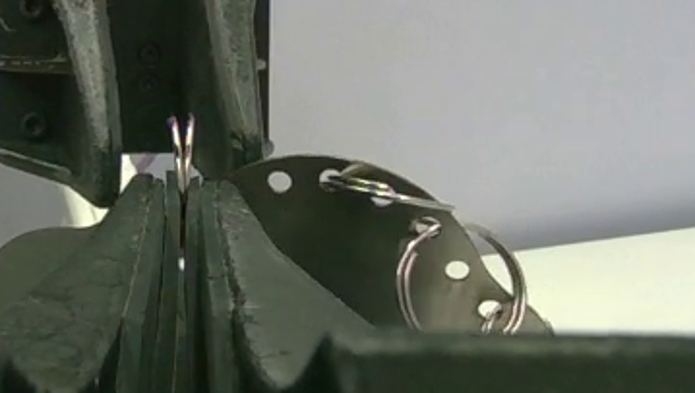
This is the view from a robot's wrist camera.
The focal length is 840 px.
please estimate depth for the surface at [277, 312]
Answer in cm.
About 8.5 centimeters from the camera.
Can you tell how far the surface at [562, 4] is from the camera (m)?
Maybe 0.734 meters.
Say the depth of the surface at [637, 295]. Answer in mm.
Around 716 millimeters.
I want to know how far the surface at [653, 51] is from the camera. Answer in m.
Somewhere near 0.757 meters.
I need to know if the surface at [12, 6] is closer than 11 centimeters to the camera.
No
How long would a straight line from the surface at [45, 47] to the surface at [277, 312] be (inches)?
It comes to 5.7 inches.
